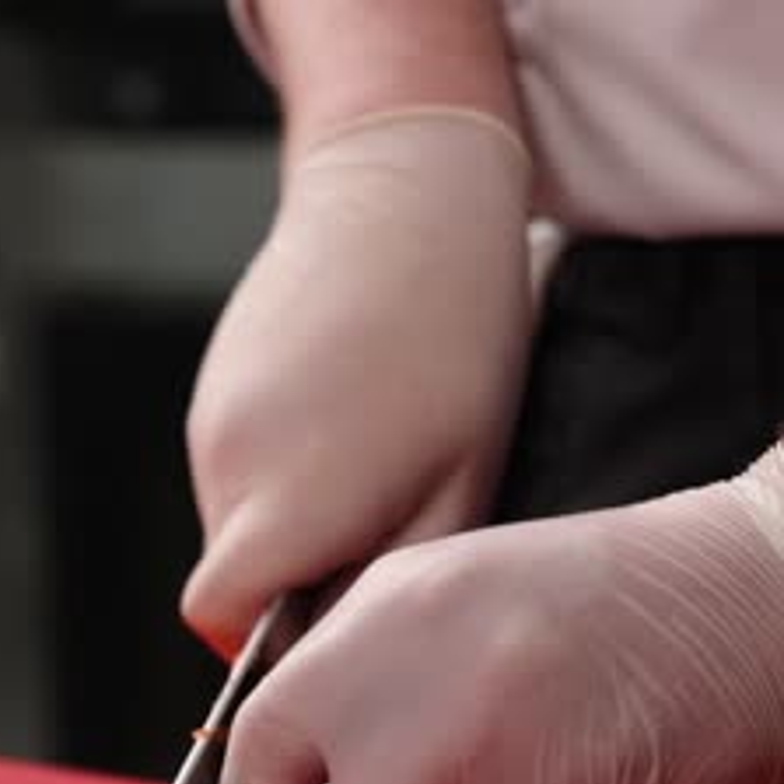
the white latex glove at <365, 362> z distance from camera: 89.6cm
